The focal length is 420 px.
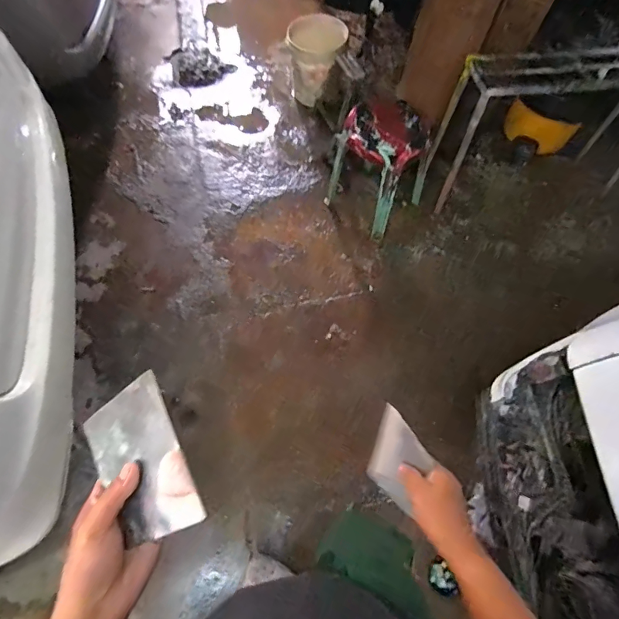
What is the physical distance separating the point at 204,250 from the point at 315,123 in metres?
0.896

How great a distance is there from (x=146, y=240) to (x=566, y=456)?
1764 millimetres

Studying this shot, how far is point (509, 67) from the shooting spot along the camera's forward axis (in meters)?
1.567

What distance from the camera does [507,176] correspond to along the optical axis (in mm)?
2158

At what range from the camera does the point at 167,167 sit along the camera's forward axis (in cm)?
207.6

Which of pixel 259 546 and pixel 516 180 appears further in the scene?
pixel 516 180

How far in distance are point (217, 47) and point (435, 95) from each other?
4.763ft

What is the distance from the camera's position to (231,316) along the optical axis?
1695mm

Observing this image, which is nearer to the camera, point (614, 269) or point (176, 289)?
point (176, 289)

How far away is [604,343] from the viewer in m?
0.861

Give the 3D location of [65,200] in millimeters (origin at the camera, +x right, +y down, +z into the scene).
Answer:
(-767, -343, 1312)

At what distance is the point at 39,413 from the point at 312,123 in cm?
179.5

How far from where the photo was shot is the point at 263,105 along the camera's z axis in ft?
7.284

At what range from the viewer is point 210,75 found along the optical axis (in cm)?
229.5

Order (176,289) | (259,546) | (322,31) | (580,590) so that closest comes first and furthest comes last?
(580,590) < (259,546) < (176,289) < (322,31)

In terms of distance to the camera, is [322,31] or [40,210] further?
[322,31]

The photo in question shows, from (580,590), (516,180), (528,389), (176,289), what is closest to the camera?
(580,590)

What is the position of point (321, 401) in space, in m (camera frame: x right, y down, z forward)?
(0.046, 0.348, 1.583)

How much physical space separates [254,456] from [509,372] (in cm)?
85.9

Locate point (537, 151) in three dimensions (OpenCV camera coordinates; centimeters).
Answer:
(114.7, -79.3, 209.8)

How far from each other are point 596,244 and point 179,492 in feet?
7.833

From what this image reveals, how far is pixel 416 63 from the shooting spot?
1549mm

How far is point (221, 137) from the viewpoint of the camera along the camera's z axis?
83.88 inches
